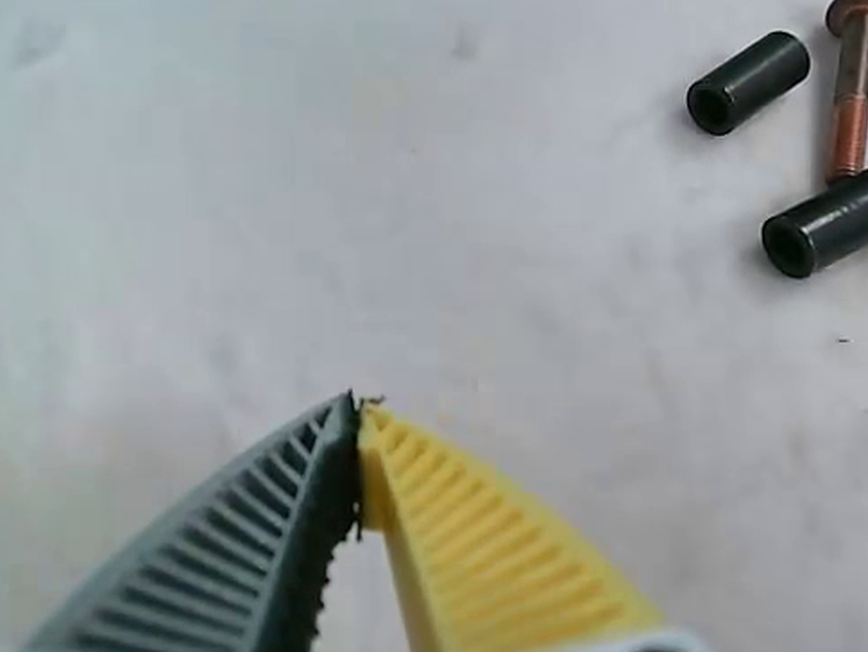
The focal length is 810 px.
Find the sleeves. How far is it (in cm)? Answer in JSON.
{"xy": [748, 83], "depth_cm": 22.7}
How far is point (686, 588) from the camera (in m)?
0.170
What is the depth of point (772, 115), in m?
0.239
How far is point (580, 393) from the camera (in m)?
0.194
